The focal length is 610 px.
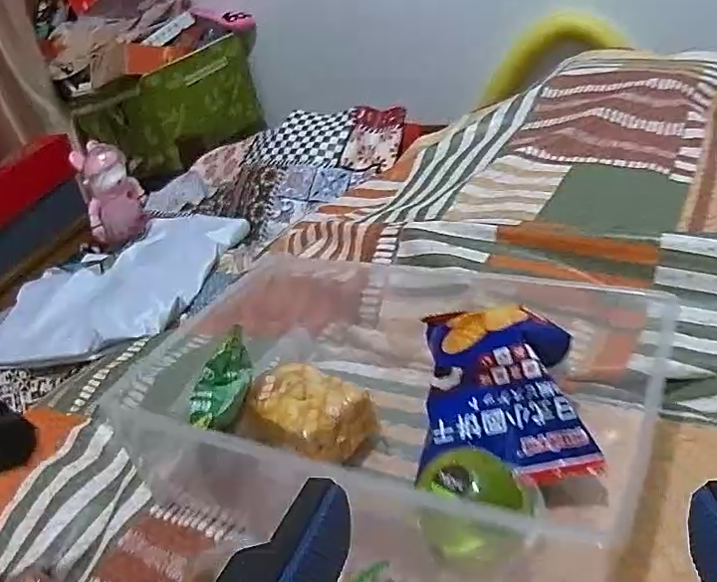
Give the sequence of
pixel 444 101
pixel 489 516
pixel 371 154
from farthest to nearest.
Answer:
pixel 444 101, pixel 371 154, pixel 489 516

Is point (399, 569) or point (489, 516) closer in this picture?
point (489, 516)

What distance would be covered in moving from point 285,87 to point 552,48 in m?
0.866

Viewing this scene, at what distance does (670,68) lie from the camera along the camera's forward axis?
0.601 m

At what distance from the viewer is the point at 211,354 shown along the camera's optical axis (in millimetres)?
359

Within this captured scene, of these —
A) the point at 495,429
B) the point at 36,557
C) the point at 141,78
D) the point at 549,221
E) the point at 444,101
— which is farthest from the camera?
the point at 444,101

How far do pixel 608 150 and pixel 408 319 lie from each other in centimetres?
26.5

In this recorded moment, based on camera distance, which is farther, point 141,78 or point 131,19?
point 131,19

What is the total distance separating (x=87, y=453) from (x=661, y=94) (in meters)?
0.610

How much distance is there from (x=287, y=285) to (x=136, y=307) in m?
0.483

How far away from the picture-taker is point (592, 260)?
1.318ft

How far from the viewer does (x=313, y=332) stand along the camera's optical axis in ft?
1.443

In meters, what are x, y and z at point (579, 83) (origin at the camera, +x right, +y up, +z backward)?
(0.238, 0.242, -0.641)

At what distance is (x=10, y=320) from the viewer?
3.054 feet

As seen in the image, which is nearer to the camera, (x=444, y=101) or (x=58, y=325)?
(x=58, y=325)

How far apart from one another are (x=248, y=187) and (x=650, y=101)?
0.785m

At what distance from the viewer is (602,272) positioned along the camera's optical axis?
39.8cm

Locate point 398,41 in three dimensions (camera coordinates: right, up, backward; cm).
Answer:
(8.4, 70.8, -165.3)

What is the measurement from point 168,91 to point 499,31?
0.900 m

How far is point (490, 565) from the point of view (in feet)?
0.681

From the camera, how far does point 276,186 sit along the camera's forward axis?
44.50 inches

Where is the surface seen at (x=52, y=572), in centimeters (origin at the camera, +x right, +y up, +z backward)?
(-19.2, -15.5, -30.6)

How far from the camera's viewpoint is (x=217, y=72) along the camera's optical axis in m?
1.750
